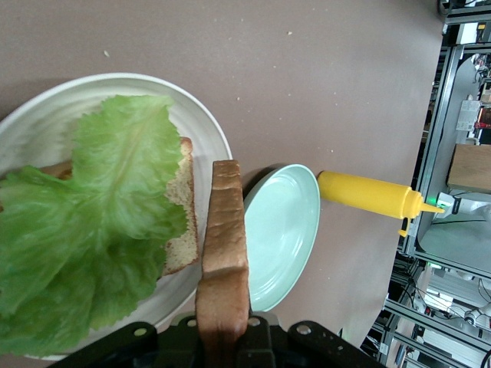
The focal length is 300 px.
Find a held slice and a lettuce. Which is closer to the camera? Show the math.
Held slice: at (225, 245), depth ≈ 13.1 cm
Lettuce: at (92, 222), depth ≈ 17.9 cm
Comparison: 13.1 < 17.9
Answer: held slice
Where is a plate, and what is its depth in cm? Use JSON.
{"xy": [192, 116], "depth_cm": 23.9}
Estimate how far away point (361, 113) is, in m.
0.579
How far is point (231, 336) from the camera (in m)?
0.105
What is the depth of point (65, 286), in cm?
16.8
